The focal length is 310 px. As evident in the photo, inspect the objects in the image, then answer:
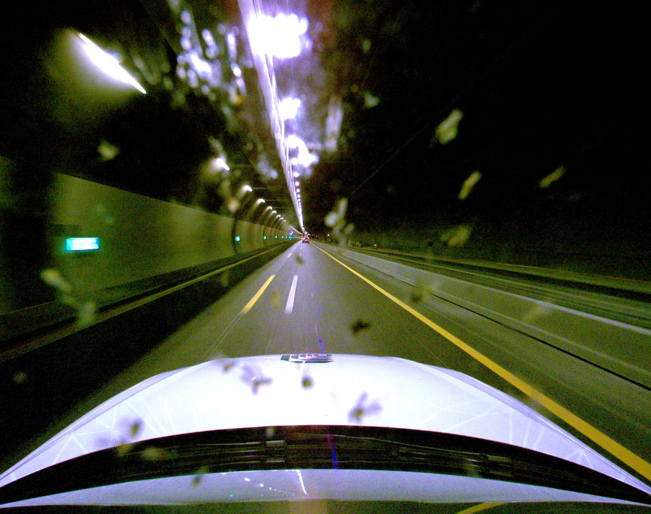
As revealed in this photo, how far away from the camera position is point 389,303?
23.4 feet

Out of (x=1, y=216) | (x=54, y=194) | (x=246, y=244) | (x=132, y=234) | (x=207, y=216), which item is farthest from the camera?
(x=246, y=244)

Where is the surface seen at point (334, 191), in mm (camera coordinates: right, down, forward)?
(1038, -9202, 43971)

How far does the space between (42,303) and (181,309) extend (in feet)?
9.92

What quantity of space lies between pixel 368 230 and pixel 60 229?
47.5 metres

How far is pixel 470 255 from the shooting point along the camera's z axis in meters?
20.9

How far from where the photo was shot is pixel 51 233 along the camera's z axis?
22.6 ft

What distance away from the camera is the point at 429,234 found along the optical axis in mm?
27689

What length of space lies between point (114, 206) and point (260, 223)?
31053 millimetres

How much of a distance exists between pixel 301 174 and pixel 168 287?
23.2m

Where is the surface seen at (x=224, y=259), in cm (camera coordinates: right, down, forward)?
(-680, 17, 2022)

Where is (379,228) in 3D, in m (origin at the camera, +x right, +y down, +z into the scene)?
(7.45, -4.07, 45.10)

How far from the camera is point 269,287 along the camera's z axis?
9504 mm

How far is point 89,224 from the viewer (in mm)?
8199

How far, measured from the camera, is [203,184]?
616 inches

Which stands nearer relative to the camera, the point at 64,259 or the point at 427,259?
the point at 64,259

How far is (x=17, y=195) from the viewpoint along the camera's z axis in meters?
5.98

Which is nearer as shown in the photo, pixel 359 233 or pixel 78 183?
pixel 78 183

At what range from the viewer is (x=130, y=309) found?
6.64 meters

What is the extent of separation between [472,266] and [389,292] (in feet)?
28.1

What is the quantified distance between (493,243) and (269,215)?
103 feet

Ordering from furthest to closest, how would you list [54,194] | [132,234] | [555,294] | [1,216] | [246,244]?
[246,244]
[132,234]
[555,294]
[54,194]
[1,216]

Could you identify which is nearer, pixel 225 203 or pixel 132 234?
pixel 132 234
